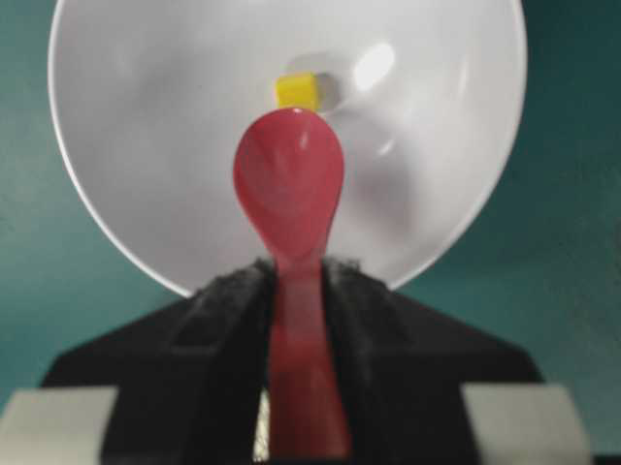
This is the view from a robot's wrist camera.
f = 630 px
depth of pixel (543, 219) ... 24.0 cm.
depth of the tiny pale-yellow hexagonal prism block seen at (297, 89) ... 21.5 cm.
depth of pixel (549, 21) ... 22.3 cm.
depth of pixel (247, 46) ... 22.9 cm.
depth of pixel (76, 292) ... 29.2 cm.
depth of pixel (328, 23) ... 22.1 cm.
